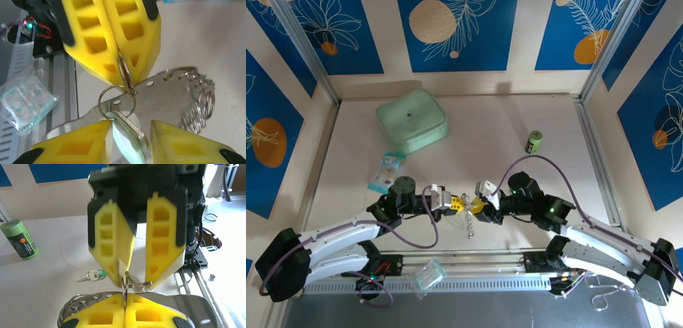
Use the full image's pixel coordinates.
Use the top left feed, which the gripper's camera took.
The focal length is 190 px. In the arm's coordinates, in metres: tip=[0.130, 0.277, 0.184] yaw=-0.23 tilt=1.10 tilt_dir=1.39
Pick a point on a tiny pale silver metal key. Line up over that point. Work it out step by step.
Tiny pale silver metal key: at (129, 135)
Spot straight below the gripper: (131, 128)
Offset right in the picture ≈ -0.001 m
Offset up in the picture ≈ -0.002 m
Picture right, in the arm's axes = (cos(yaw), sin(yaw)) = (cos(-0.23), sin(-0.23)) = (0.974, -0.228)
Picture up, in the arm's axes = (-sin(yaw), cos(yaw)) = (0.228, 0.974)
Move = offset right * picture right + offset up * picture up = -0.001 * (0.974, -0.228) + (-0.002) * (0.228, 0.974) = (-0.001, -0.002) m
Target = tip + move = (0.130, 0.277) + (-0.001, -0.002) = (0.129, 0.275) m
Distance to move = sqrt((-0.001)^2 + (-0.002)^2) = 0.002 m
Lined up before the move (within 0.02 m)? 0.002 < 0.02, so yes
